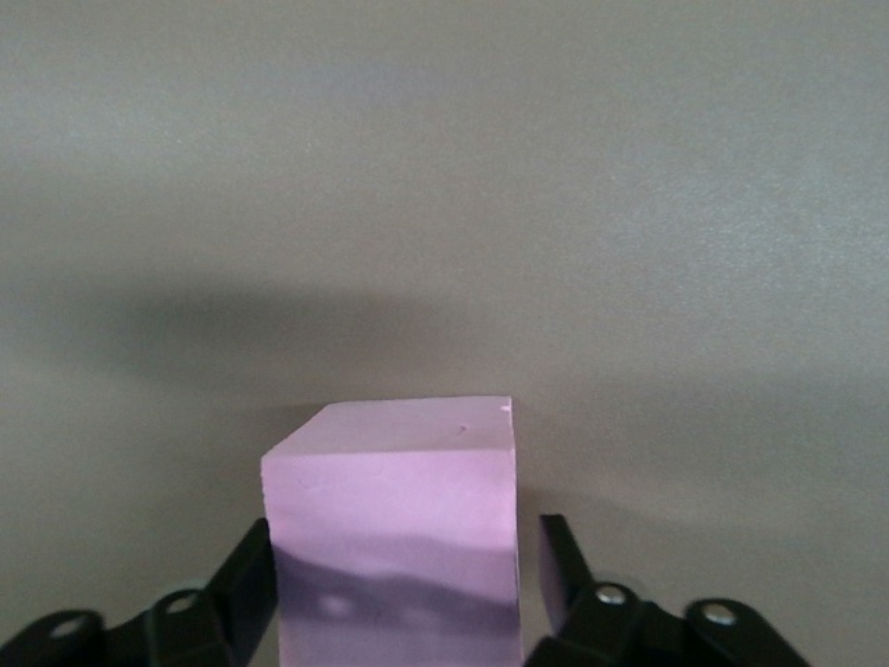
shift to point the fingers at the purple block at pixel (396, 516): 0.002 meters left, then 0.020 meters up.
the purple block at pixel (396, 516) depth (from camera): 0.130 meters.
